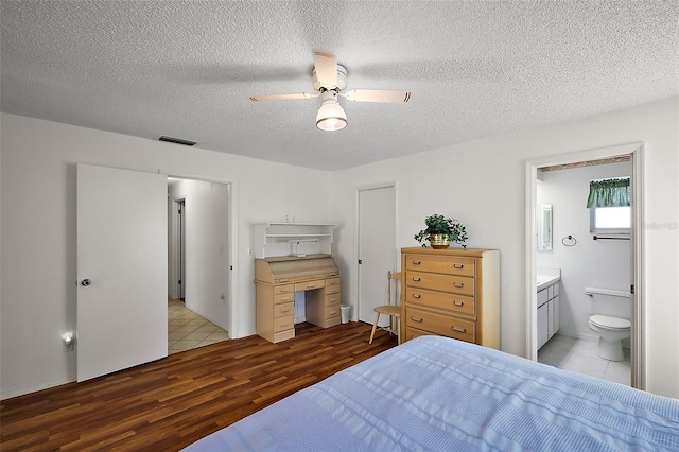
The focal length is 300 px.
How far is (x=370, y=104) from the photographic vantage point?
94.7 inches

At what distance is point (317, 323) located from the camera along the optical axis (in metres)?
4.52

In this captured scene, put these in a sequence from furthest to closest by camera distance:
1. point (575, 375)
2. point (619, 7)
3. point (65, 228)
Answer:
point (65, 228)
point (575, 375)
point (619, 7)

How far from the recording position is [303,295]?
481cm

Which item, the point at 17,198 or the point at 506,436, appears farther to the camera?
the point at 17,198

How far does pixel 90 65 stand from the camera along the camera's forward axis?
180cm

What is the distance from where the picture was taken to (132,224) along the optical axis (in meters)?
3.14

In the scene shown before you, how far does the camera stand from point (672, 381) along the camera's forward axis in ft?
7.34

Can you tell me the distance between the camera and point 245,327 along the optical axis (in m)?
4.07

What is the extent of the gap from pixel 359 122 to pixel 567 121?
75.2 inches

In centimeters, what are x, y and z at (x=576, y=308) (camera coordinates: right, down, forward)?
(312, 108, 391)

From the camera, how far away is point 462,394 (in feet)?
4.57

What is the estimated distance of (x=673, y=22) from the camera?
1417 mm

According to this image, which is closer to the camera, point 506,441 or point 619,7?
point 506,441

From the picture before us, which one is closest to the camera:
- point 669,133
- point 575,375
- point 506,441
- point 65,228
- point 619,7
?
point 506,441

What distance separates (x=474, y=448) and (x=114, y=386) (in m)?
3.15

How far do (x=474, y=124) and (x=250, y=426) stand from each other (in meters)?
2.95

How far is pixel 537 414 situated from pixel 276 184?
12.8 ft

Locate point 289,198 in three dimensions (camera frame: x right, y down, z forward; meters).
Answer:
(-0.78, -0.42, 4.58)

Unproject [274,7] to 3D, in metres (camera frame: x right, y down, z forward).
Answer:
(-0.29, -0.98, 1.34)

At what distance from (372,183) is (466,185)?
1.40m

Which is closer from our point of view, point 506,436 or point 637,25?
point 506,436

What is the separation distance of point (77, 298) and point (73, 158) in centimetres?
135
